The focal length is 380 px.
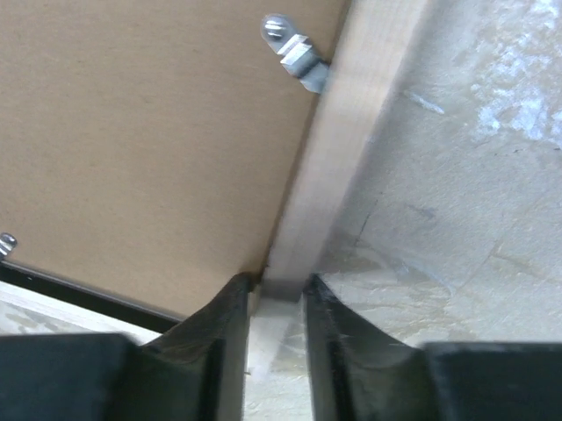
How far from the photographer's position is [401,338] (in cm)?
16.8

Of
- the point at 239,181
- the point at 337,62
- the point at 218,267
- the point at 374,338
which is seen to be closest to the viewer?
the point at 374,338

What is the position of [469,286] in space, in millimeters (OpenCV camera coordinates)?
(72, 29, 144)

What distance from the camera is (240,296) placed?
0.374 ft

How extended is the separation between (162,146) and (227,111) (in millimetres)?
28

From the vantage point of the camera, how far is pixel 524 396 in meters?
0.030

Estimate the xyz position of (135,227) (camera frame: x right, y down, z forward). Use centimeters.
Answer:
(-5.8, 0.7, 15.2)

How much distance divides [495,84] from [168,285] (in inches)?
5.57

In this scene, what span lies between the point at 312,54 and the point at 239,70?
22 mm

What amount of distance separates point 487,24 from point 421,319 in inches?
4.44

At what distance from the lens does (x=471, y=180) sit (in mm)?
120

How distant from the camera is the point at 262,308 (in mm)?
159

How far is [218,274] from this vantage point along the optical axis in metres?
0.157

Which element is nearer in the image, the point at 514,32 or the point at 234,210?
the point at 514,32

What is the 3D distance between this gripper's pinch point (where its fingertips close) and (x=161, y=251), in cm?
5.0

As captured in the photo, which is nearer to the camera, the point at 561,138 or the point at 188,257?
the point at 561,138

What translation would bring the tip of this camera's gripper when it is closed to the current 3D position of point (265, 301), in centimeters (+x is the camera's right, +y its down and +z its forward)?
(-0.5, 0.9, 0.9)

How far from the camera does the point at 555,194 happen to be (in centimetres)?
11.7

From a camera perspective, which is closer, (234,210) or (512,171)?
(512,171)

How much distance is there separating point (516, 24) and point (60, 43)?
13.0cm

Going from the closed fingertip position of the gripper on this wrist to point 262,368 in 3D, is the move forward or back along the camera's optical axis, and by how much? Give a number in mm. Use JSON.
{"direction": "forward", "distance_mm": 42}

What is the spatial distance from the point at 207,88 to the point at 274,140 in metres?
0.026

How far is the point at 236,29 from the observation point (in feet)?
0.349

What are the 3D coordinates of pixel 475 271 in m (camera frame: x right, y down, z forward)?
(0.072, 0.023, 0.140)

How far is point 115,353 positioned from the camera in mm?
35

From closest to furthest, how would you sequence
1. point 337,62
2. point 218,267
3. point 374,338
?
point 374,338
point 337,62
point 218,267

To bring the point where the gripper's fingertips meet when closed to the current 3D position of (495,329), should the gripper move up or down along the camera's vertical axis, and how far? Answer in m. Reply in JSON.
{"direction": "down", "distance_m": 0.021}
